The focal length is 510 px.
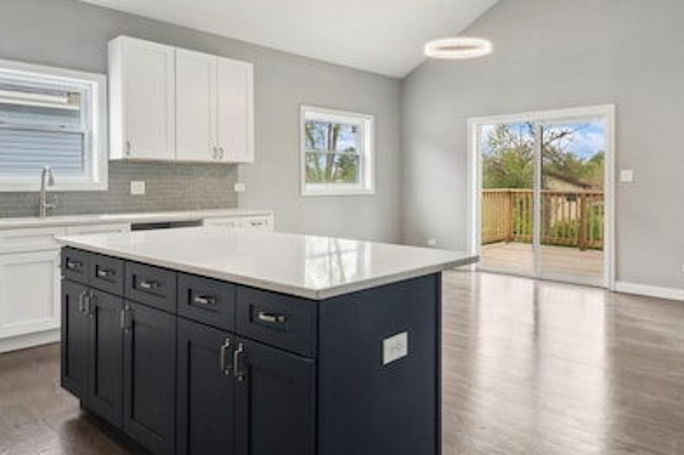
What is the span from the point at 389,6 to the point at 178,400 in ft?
16.3

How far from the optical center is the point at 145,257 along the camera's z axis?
217 cm

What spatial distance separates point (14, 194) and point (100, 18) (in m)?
1.67

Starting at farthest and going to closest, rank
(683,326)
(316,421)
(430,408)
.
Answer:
(683,326) > (430,408) > (316,421)

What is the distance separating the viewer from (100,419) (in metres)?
2.82

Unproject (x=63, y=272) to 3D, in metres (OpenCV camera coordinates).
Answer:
(-1.43, 0.22, 2.88)

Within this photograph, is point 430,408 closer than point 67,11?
Yes

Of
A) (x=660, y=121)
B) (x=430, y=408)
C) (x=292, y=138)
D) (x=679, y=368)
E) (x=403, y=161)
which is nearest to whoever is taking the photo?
(x=430, y=408)

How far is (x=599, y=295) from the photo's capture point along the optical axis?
202 inches

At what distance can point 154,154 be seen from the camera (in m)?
4.74

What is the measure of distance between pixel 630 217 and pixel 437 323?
4272mm

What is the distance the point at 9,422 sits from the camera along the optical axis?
2838 mm

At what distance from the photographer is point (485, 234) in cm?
682

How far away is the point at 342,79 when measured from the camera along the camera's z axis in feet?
22.1

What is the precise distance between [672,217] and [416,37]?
3770 millimetres

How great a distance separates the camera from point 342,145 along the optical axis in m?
6.95

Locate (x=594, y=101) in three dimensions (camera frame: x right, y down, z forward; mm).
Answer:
(2837, -1411, 5327)

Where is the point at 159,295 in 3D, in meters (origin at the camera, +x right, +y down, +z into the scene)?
(-0.71, 0.26, 2.15)

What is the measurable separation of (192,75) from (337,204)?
2.60 m

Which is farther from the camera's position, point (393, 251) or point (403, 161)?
point (403, 161)

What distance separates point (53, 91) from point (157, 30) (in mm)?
1128

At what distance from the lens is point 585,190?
5.68 m
